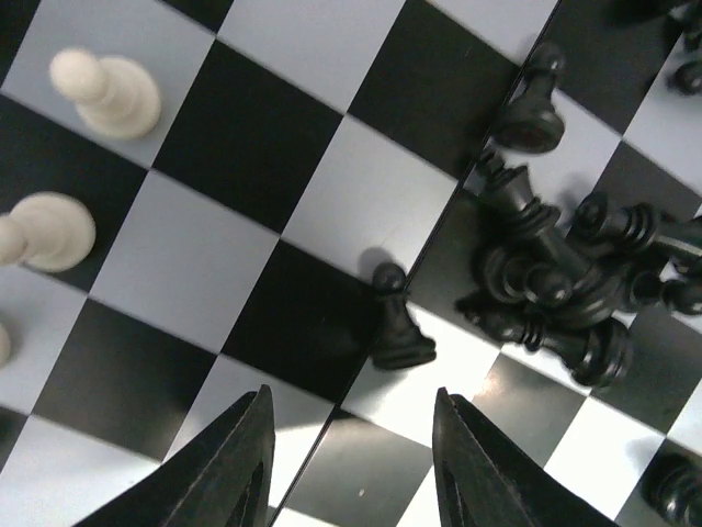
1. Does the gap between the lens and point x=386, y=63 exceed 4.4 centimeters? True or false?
true
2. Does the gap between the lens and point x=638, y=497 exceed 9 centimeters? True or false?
true
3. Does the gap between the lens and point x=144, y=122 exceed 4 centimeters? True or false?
true
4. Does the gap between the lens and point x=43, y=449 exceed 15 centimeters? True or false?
false
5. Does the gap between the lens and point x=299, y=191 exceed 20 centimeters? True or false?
false
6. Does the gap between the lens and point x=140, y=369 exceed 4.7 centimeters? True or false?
true
